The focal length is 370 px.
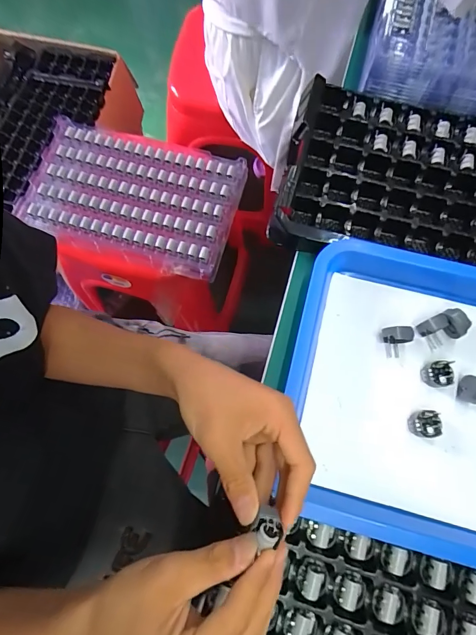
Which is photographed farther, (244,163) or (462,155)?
(244,163)

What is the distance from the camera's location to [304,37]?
0.696 metres

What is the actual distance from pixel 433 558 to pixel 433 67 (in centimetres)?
48.7

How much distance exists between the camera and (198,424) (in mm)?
263

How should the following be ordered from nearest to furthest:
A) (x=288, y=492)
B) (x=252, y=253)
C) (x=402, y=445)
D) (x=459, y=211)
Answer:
(x=288, y=492) → (x=402, y=445) → (x=459, y=211) → (x=252, y=253)

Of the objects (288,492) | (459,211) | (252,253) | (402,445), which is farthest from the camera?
(252,253)

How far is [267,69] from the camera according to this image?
2.079 ft

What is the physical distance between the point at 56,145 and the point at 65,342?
51.5cm

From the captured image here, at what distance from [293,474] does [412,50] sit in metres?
0.465

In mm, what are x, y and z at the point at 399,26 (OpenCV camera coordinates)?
(184, -330, 423)

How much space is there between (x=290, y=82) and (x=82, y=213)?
415 millimetres

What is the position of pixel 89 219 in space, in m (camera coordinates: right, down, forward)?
(-0.264, -0.173, 0.661)

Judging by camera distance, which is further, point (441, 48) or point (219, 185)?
point (219, 185)

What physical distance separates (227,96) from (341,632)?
29.63 inches

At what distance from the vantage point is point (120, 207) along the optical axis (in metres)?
0.664

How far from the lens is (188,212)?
2.157 feet

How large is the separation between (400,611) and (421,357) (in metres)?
0.219

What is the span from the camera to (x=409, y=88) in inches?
16.65

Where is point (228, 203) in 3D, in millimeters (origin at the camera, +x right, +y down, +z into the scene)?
(-17, -205, 668)

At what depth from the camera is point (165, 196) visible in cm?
66.9

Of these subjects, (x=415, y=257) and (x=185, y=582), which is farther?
(x=415, y=257)

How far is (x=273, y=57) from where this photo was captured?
23.66 inches

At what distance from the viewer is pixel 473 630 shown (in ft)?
0.983
